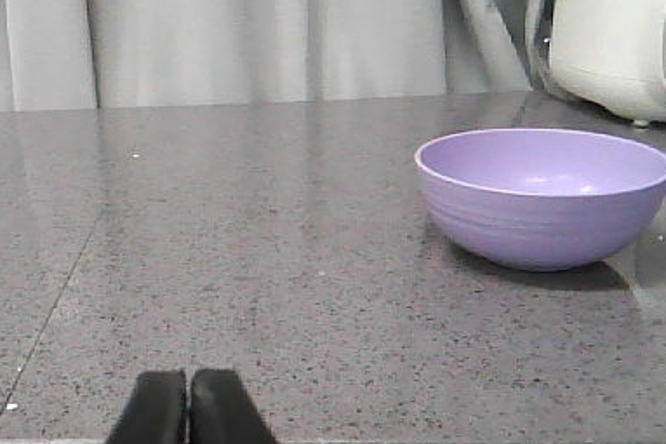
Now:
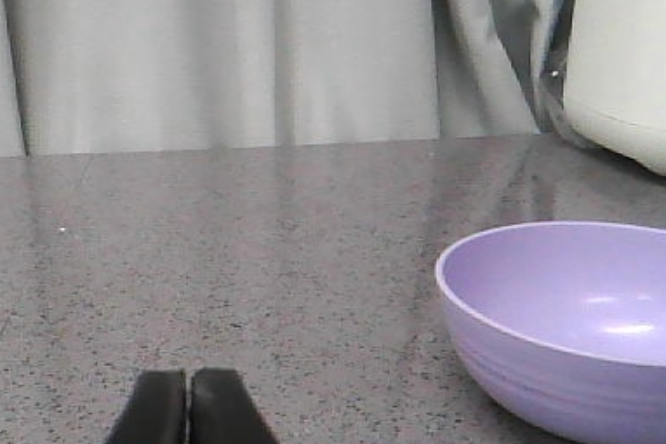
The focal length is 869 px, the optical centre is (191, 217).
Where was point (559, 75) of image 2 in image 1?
[548, 40]
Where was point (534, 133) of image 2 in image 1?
[528, 90]
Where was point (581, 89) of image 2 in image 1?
[560, 49]
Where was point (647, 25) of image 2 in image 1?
out of view
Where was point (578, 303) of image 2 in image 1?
[522, 185]
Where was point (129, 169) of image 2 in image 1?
[185, 118]
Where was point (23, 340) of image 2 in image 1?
[115, 220]
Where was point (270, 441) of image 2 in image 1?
on the gripper
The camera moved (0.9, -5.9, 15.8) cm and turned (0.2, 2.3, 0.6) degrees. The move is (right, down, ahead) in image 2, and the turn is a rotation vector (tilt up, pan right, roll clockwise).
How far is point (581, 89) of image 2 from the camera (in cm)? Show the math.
Match in image 1: (560, 49)
Lens distortion: small
With the camera's turn undone = (560, 49) rotated by (-0.2, -2.3, -0.6) degrees = (518, 51)
Shift in x = 518 - 581 = -63 px
Pixels from centre = 518 - 191 = 327 px
Depth = (focal length * move right - pixels from centre * move ahead) / shift = (869 * 0.9 - 327 * 15.8) / (-63) = (782.1 - 5166.6) / (-63) = -4384.5 / (-63) = 69.6 cm
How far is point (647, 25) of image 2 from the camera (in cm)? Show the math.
Match in image 1: out of view, so can't triangulate
Estimated depth ~ 60.8 cm
